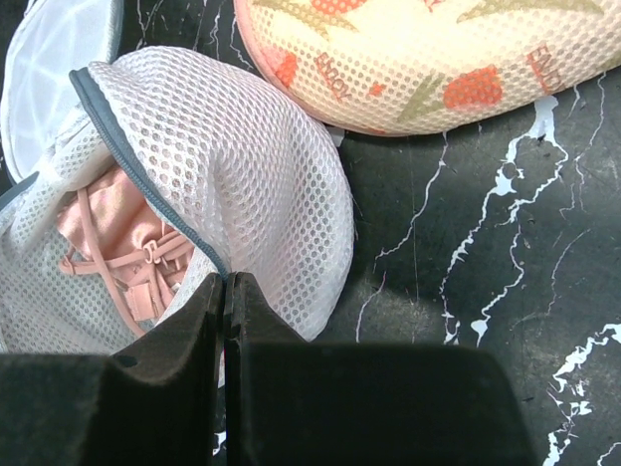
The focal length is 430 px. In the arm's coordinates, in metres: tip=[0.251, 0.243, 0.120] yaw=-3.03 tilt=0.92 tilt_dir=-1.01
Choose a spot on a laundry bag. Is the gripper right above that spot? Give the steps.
Laundry bag: at (400, 62)
Going straight down, the gripper lands at: (280, 264)
Offset right in the image ≈ 0.047 m
Offset up in the image ≈ 0.081 m
Image right, in the arm's axes = (cos(yaw), sin(yaw)) = (cos(-3.03), sin(-3.03)) = (-0.994, -0.111)
Image up, in the arm's axes = (-sin(yaw), cos(yaw)) = (0.111, -0.994)
Move = offset right × image right + offset up × image up = 0.047 × (-0.994, -0.111) + 0.081 × (0.111, -0.994) = (-0.038, -0.086) m
Goal = tip + move = (0.251, 0.243) + (-0.038, -0.086) = (0.213, 0.157) m
Distance to move = √((-0.038)² + (-0.086)²) = 0.094 m
Lined up (within 0.02 m)? 0.094 ≥ 0.02, so no
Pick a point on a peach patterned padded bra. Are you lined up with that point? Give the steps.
Peach patterned padded bra: at (130, 247)
Going straight down, the gripper lands at: (280, 264)
Offset right in the image ≈ -0.080 m
Offset up in the image ≈ 0.004 m
Image right, in the arm's axes = (cos(yaw), sin(yaw)) = (cos(-3.03), sin(-3.03)) = (-0.994, -0.111)
Image up, in the arm's axes = (-sin(yaw), cos(yaw)) = (0.111, -0.994)
Move = offset right × image right + offset up × image up = -0.080 × (-0.994, -0.111) + 0.004 × (0.111, -0.994) = (0.080, 0.005) m
Goal = tip + move = (0.251, 0.243) + (0.080, 0.005) = (0.331, 0.248) m
Distance to move = √(0.080² + 0.005²) = 0.080 m
Lined up (within 0.02 m)? 0.080 ≥ 0.02, so no
